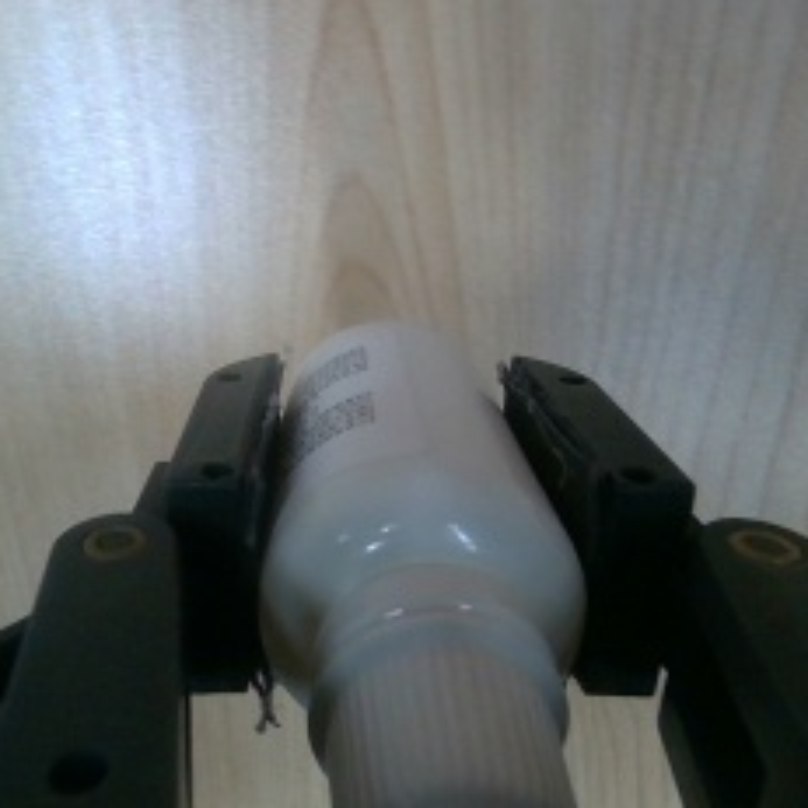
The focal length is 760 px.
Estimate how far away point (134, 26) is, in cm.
12.3
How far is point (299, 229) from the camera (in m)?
0.135
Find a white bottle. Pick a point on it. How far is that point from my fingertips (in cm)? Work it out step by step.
Where the fingertips would meet: at (377, 432), depth ≈ 11.2 cm
White bottle: at (424, 589), depth ≈ 6.7 cm
Ahead = object depth − fingertip depth = 6.7 − 11.2 = -4.5 cm
Right of the fingertips ≈ 0.1 cm
Down from the fingertips ≈ 1.1 cm
Straight-line distance = √(ahead² + right² + down²) = √((-4.5)² + 0.1² + 1.1²) = 4.6 cm
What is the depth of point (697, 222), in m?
0.133
